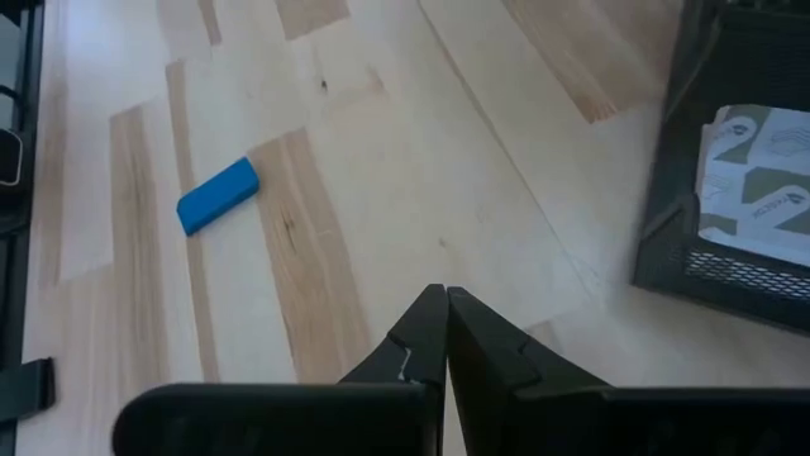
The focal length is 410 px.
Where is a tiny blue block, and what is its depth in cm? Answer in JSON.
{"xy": [232, 185], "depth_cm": 22.5}
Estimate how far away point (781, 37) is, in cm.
15.9
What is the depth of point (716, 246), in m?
0.151
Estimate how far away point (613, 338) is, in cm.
16.7
